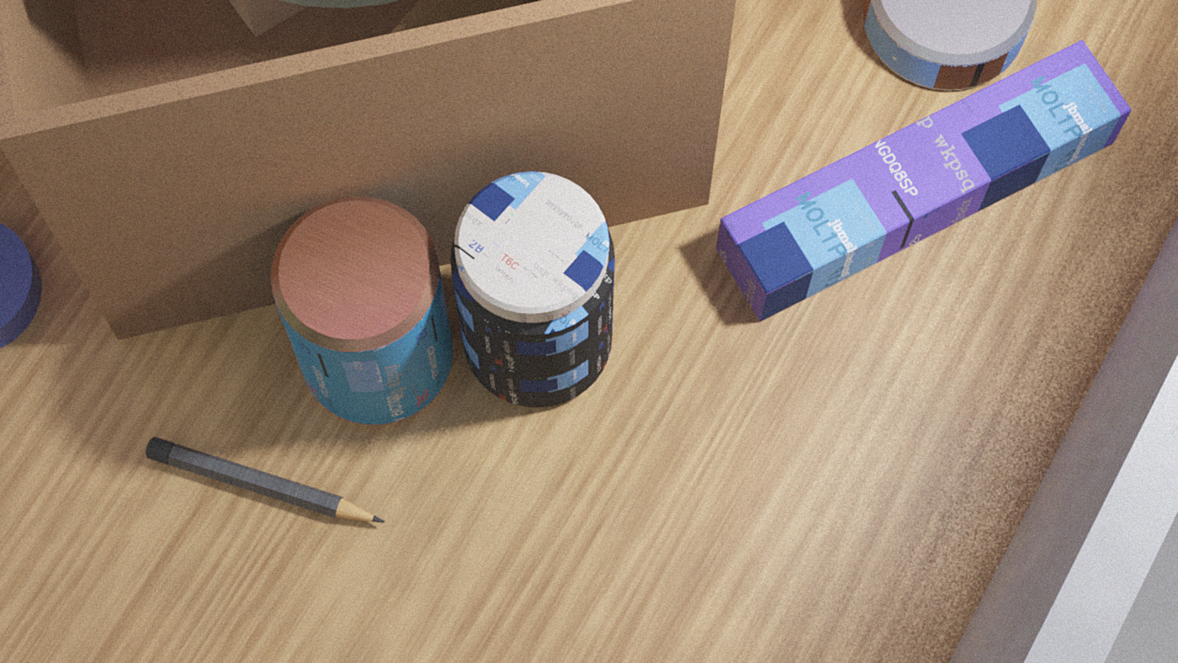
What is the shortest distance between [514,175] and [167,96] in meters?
0.16

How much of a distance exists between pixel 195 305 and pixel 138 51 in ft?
0.51

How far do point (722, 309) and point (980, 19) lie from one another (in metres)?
0.20

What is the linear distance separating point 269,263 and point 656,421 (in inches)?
7.86

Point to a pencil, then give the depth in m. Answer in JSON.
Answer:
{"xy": [255, 480], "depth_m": 0.960}

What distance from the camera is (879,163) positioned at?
3.241ft

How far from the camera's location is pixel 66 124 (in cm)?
79.2

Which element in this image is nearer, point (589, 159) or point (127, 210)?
point (127, 210)

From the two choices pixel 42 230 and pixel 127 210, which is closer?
pixel 127 210

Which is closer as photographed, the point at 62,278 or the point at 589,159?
the point at 589,159

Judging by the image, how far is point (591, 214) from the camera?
884mm

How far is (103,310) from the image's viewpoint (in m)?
0.96

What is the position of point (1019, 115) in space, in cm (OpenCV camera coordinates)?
(21.1, -10.6, 99.7)

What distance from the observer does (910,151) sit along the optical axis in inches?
38.99

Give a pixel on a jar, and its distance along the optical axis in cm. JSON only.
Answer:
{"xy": [534, 289], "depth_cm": 87.1}

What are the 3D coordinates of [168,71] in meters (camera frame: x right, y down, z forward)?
(-0.216, -0.134, 1.045)

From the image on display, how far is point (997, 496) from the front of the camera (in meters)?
0.97

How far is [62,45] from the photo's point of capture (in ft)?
3.21

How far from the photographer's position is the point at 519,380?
3.095 ft
